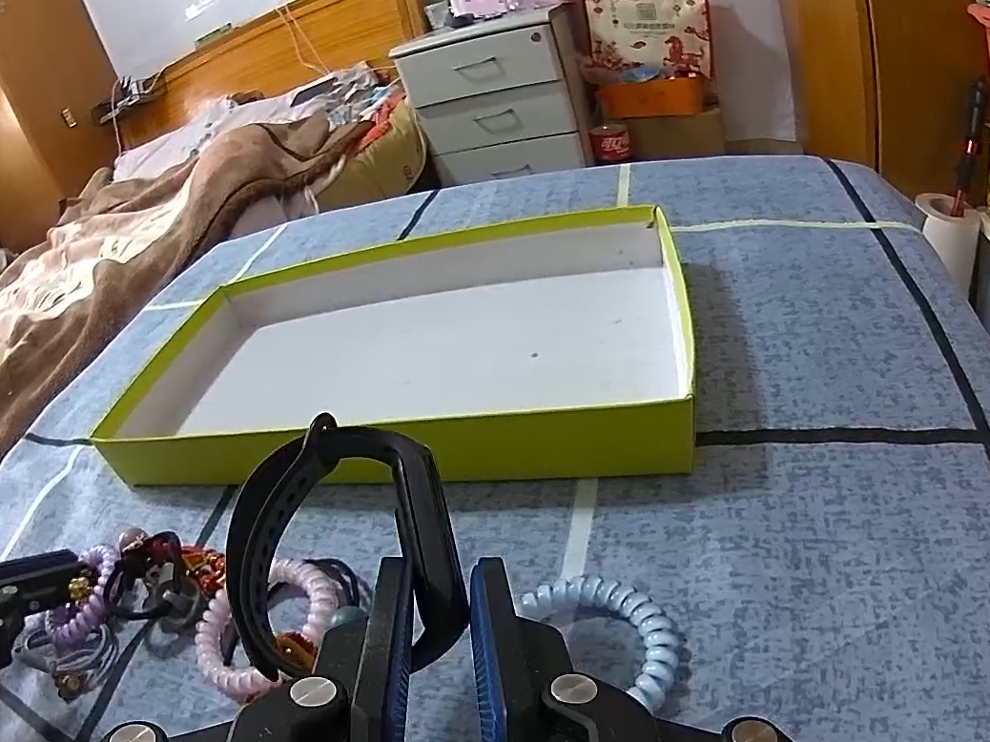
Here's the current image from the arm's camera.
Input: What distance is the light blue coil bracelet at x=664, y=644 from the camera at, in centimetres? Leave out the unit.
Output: 14.1
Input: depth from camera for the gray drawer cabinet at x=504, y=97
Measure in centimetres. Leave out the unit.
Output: 122.0
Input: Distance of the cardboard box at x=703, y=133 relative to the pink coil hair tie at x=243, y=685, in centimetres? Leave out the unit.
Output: 164.0
